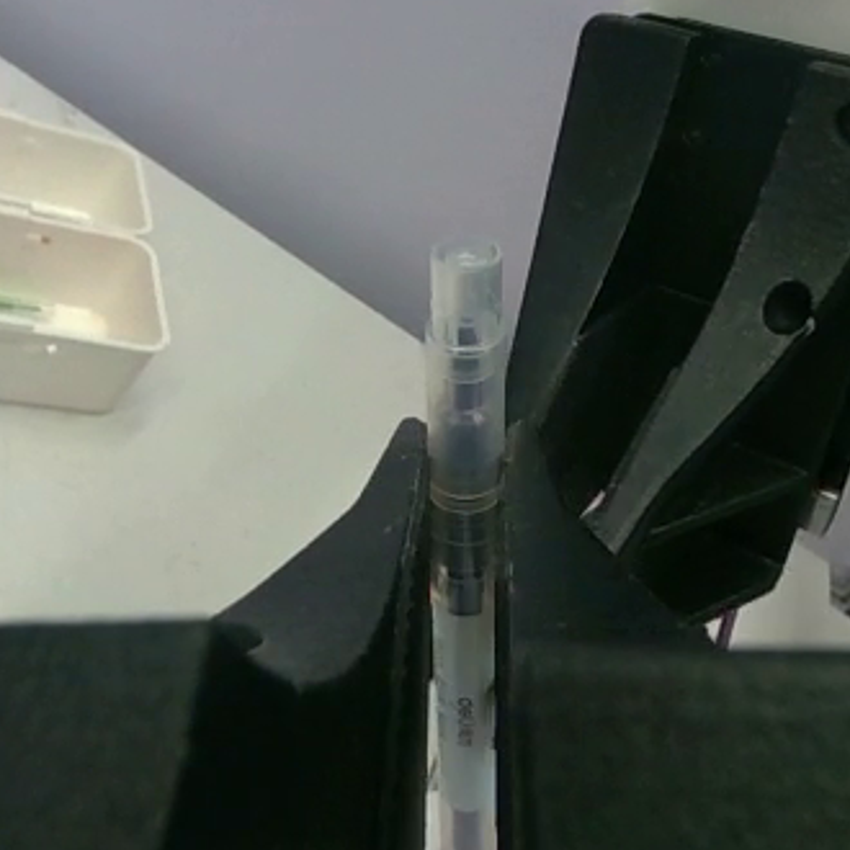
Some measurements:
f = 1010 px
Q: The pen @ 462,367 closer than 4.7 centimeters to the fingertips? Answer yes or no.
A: yes
